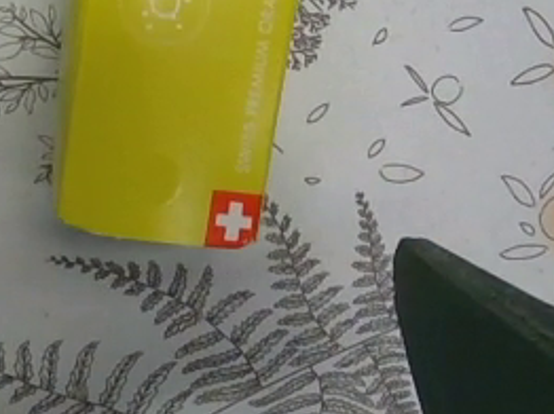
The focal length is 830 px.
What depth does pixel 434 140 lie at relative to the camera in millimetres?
190

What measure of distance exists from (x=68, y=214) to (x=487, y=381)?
7.1cm

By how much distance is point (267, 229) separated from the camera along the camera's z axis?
0.185 m

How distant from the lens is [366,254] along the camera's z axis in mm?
191

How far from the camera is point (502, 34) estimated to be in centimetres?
18.9

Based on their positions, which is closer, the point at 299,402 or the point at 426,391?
the point at 426,391

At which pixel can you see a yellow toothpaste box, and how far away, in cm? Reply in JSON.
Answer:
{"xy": [187, 1], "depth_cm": 13.8}

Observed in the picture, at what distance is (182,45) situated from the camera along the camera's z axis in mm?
139

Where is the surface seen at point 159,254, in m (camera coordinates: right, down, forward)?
(-0.026, 0.010, 0.180)

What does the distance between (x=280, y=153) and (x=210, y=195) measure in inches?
1.56

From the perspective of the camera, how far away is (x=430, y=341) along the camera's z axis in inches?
5.36

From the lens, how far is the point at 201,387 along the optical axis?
7.41 inches

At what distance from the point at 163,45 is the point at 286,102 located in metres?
0.047

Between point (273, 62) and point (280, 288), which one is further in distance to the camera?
point (280, 288)

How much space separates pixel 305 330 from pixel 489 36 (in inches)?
3.02

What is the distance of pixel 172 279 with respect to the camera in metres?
0.182

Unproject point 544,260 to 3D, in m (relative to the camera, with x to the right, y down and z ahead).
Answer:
(0.061, 0.012, 0.202)
